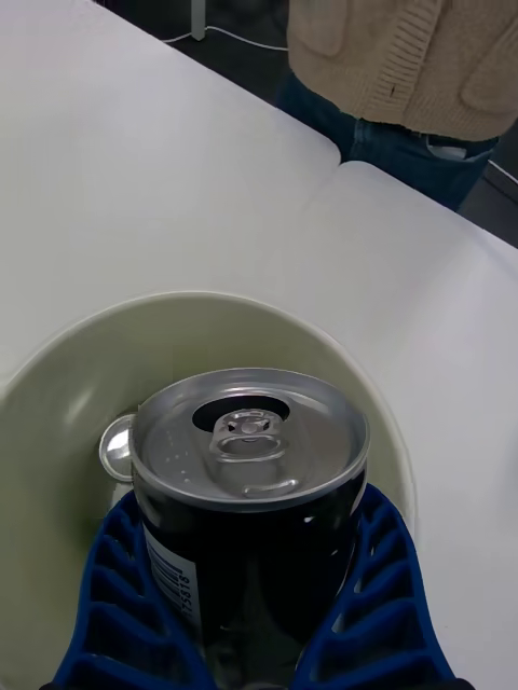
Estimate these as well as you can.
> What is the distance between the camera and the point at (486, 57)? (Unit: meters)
About 0.439 meters
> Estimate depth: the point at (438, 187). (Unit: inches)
About 23.6 inches
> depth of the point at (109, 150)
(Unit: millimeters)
About 554 millimeters
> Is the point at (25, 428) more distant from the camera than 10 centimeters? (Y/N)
Y
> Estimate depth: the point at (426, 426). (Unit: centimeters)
About 46.1 centimeters
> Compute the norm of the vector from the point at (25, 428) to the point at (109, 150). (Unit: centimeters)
About 45.3 centimeters
